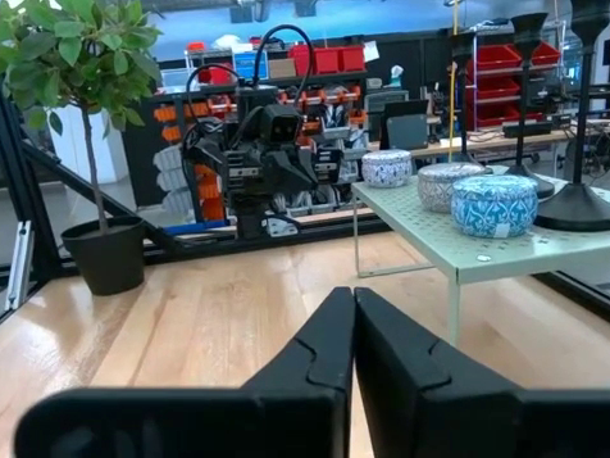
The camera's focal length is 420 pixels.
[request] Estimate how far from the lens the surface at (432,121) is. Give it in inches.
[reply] 105.1 inches.
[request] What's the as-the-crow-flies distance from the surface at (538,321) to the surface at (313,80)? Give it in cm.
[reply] 205.3 centimetres.
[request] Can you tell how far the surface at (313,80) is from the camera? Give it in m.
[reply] 2.271 metres.
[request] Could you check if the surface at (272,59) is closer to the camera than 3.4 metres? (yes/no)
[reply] Yes.
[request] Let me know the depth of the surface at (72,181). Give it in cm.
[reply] 68.5 centimetres.
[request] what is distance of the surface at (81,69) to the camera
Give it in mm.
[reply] 524 millimetres.
